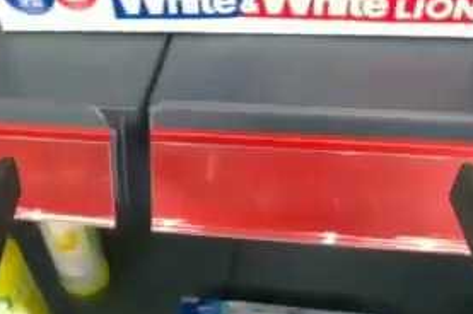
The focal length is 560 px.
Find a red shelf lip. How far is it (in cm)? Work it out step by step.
Location: (333, 190)
Edge pixels: (441, 251), (447, 142)
Span in pixels = √((447 - 441)² + (251 - 142)²) = 109 px
Real span ≈ 3.8 cm
Depth = focal length × real span / span in pixels = 560 × 3.8 / 109 = 19.5 cm
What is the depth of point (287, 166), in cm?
19.2
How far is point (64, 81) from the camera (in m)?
0.219
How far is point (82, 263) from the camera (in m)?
0.619
